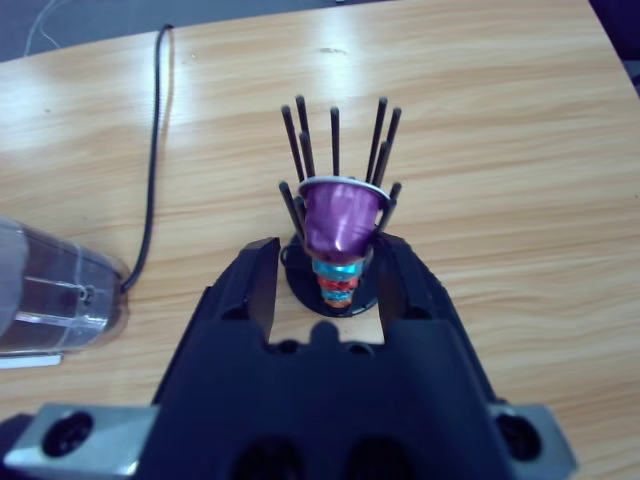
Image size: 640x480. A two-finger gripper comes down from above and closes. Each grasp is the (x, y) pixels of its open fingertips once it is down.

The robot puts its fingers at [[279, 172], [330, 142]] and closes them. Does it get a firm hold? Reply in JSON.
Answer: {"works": true}

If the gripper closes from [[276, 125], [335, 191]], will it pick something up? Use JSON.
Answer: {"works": true}

